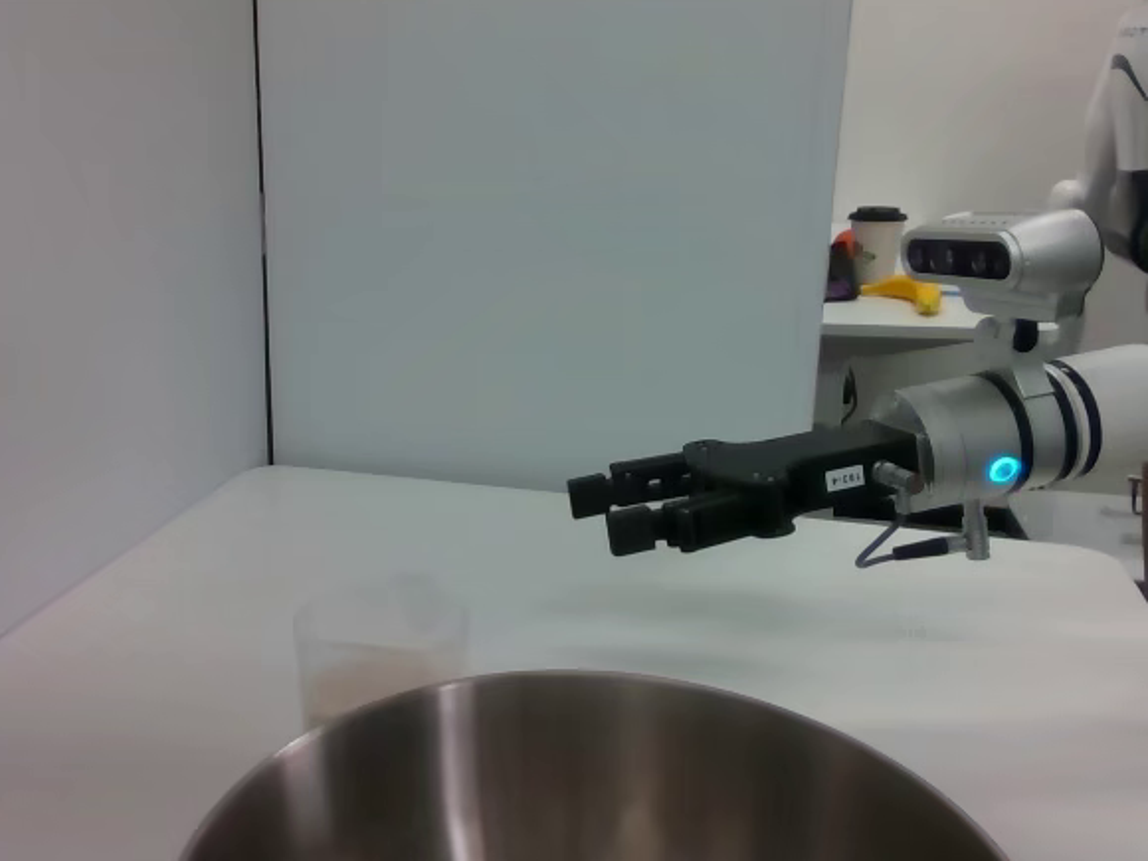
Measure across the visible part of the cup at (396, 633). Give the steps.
Real span ≈ 7.6 cm
Edges: (298, 669), (464, 609)
Apparent span = sqrt((464 - 298)^2 + (669 - 609)^2) = 177 px
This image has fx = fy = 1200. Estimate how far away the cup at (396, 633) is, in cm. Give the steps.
Distance from the camera = focal length * real span / apparent span = 1200 * 7.6 / 177 = 51.5 cm
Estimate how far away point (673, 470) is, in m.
0.580
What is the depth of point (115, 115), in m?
0.699
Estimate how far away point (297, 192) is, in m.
0.884
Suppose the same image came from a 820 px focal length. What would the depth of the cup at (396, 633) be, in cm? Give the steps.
Distance from the camera = focal length * real span / apparent span = 820 * 7.6 / 177 = 35.2 cm
